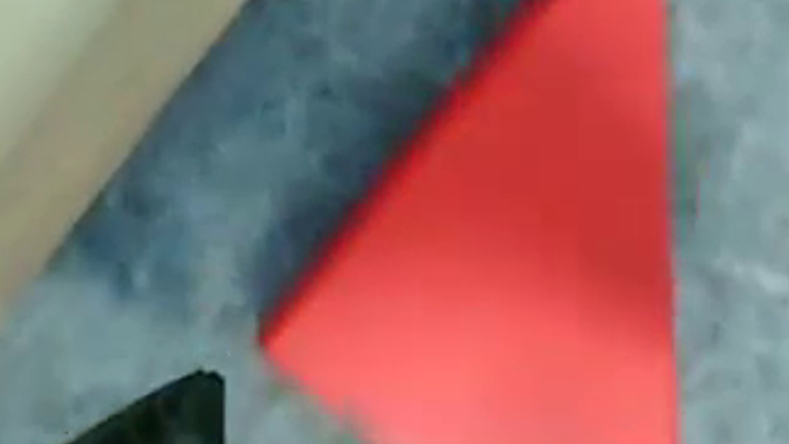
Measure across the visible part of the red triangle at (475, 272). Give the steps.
True size ≈ 4.3 cm
Edge pixels: (300, 278), (672, 267)
Size in pixels = √((672 − 300)² + (278 − 267)²) = 372 px
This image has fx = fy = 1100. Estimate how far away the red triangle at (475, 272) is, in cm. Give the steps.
Depth = focal length × true size ÷ size in pixels = 1100 × 4.3 ÷ 372 = 12.7 cm
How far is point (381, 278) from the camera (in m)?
0.12
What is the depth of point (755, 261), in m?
0.14
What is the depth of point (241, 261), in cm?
13.2
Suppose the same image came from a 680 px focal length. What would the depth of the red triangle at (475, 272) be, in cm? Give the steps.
Depth = focal length × true size ÷ size in pixels = 680 × 4.3 ÷ 372 = 7.9 cm
